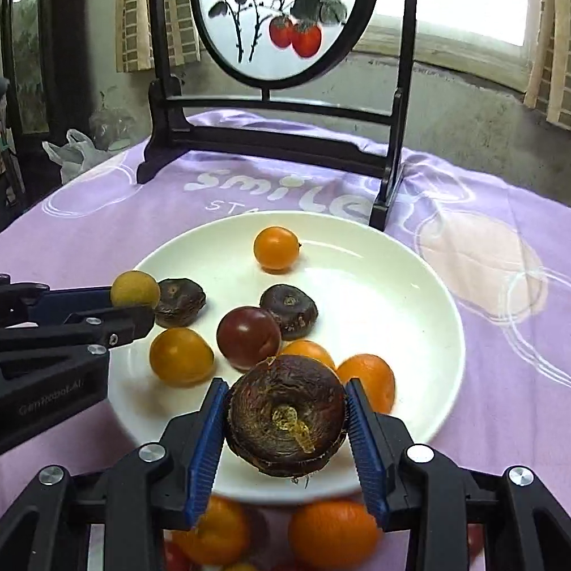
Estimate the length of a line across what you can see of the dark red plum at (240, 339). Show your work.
True size ≈ 4.0 cm
Edges: (220, 351), (275, 320)
Size in the image = √((275 - 220)² + (351 - 320)²) = 63 px
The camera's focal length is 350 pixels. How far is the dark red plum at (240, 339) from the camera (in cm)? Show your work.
Distance = focal length × true size / size in the image = 350 × 4.0 / 63 = 22.2 cm
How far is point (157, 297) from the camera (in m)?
0.184
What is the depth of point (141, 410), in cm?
19.8
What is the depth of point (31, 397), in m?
0.070
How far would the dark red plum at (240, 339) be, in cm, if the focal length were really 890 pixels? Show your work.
Distance = focal length × true size / size in the image = 890 × 4.0 / 63 = 56.5 cm
